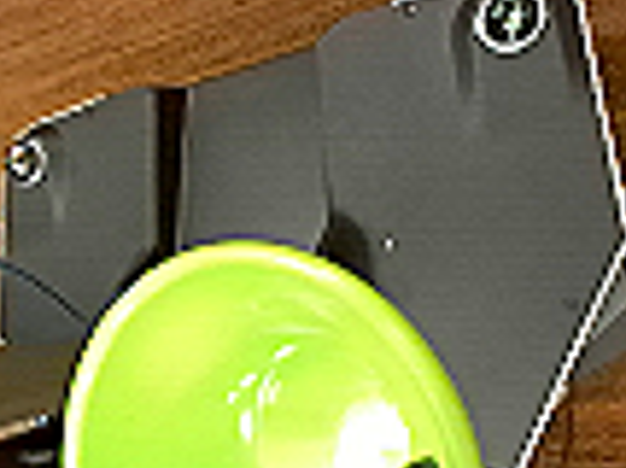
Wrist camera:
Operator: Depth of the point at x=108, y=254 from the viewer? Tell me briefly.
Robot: I'd estimate 0.578 meters.
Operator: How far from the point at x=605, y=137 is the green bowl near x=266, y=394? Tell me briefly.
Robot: Approximately 0.337 meters.
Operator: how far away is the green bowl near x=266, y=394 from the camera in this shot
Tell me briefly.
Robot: I'd say 0.161 meters.
